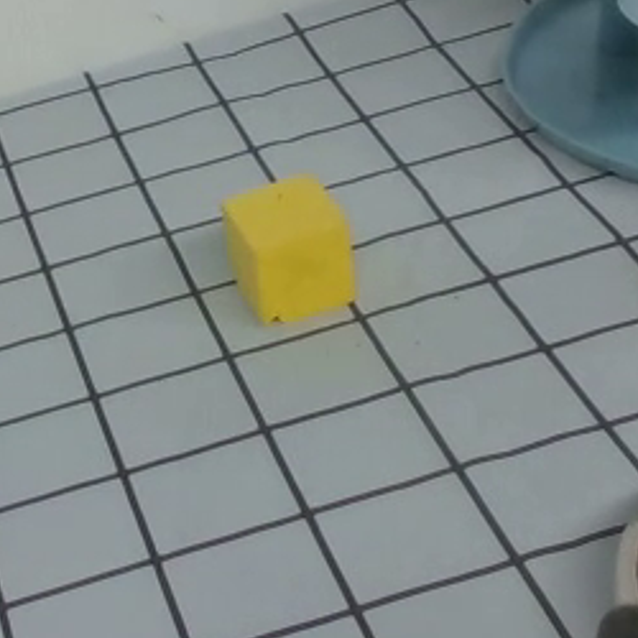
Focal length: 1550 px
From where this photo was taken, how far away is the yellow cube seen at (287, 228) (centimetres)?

The camera is 53.3 centimetres from the yellow cube seen at (287, 228).

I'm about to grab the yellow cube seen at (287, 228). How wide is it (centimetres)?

4.4 centimetres

